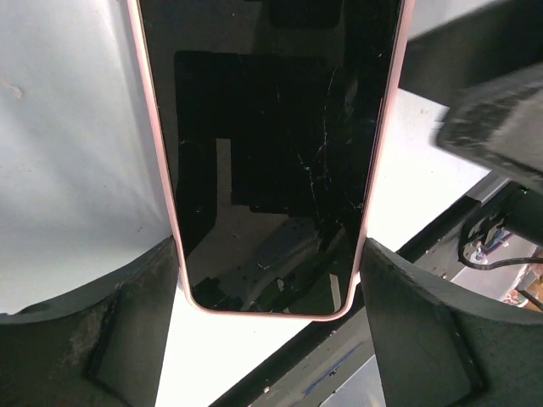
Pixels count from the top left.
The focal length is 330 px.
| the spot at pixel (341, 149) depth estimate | 121 millimeters. |
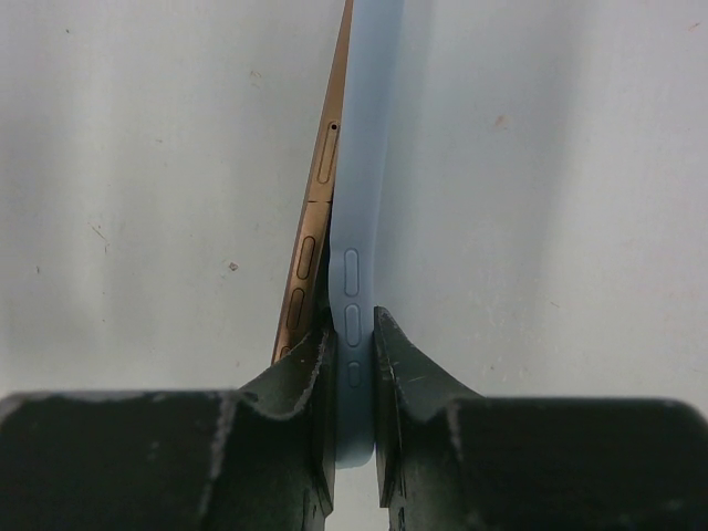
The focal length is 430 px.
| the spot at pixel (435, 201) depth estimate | 177 millimeters. |
